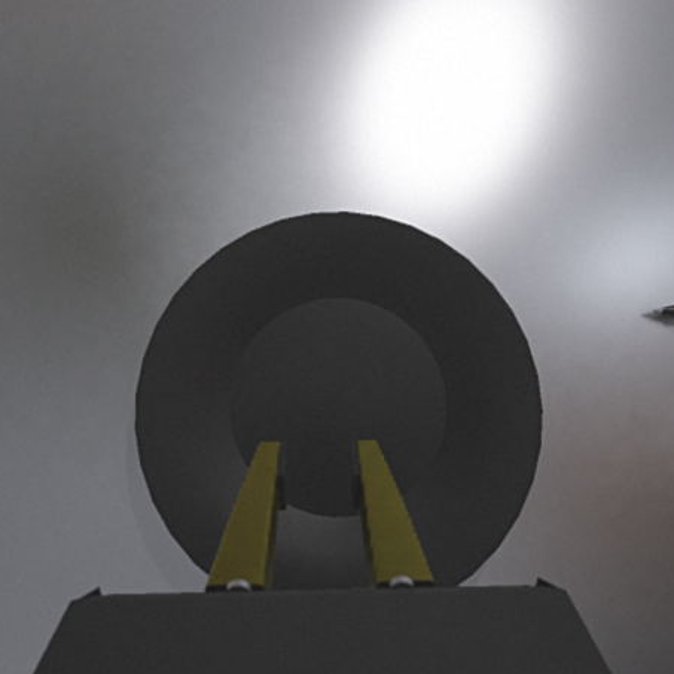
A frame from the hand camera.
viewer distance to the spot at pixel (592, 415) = 25.1 cm
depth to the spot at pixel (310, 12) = 28.9 cm
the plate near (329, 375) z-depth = 24.6 cm
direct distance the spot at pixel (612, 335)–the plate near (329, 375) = 15.5 cm
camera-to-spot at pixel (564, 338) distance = 25.8 cm
